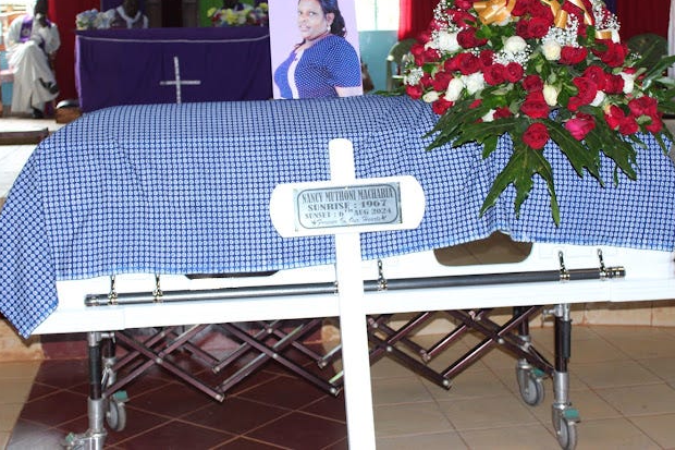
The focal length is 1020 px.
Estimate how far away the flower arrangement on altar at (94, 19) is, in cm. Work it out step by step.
Opposite edges: (75, 20), (113, 18)
True span ≈ 40.9 cm
Span in pixels = √((113 − 75)² + (20 − 18)²) = 38 px
Depth = focal length × true span ÷ span in pixels = 1020 × 40.9 ÷ 38 = 1097.8 cm
